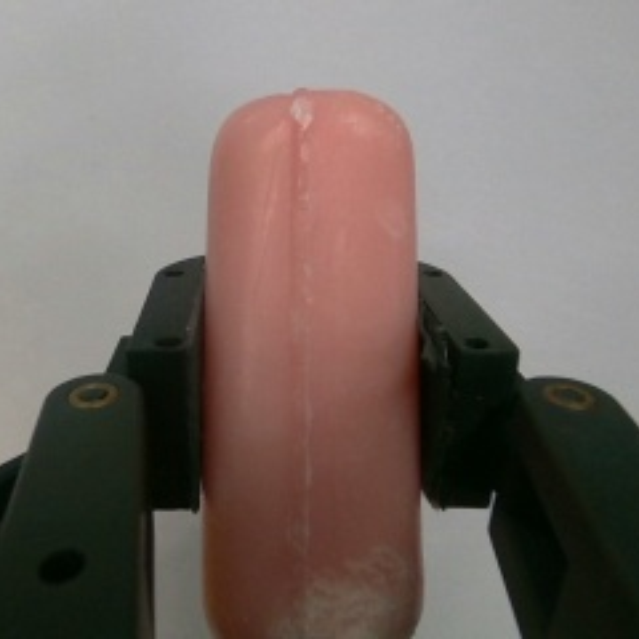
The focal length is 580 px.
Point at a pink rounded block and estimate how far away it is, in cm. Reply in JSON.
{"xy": [310, 453], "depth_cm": 8.1}
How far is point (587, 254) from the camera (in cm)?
20.6
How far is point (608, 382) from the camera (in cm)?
19.6
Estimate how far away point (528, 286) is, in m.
0.20
